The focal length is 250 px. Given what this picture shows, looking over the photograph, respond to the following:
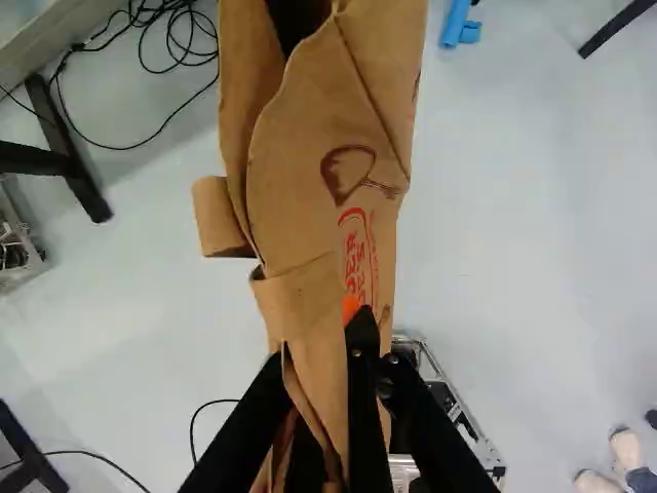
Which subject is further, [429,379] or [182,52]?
[182,52]

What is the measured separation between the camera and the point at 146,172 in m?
0.916

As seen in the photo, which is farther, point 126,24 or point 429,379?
point 126,24

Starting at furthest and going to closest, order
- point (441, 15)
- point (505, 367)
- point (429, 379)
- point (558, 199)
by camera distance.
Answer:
point (505, 367)
point (558, 199)
point (441, 15)
point (429, 379)

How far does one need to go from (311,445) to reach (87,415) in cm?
166.1

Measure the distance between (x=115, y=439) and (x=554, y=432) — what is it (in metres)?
2.003

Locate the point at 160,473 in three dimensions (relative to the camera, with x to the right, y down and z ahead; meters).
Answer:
(-0.840, 1.040, 1.133)

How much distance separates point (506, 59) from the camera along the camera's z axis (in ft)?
2.700

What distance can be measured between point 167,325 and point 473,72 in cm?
150.4

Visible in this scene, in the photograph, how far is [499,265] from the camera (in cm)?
94.3

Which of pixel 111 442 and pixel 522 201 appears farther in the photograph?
pixel 111 442

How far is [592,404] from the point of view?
3.368ft

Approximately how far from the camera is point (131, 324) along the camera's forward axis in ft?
3.344

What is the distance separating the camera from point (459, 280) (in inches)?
37.64

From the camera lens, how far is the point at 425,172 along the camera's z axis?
89.3 cm

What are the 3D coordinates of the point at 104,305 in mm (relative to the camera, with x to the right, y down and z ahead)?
(-969, 208, 1007)

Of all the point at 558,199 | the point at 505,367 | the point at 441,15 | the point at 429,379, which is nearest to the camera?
the point at 429,379

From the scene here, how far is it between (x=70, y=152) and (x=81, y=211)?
0.217m

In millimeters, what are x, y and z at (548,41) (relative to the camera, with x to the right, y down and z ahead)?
(733, -741, 810)

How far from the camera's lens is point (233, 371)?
1046 millimetres

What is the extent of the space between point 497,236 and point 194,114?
3.949ft

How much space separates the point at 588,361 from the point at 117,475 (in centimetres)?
222.2

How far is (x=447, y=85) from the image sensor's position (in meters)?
0.842
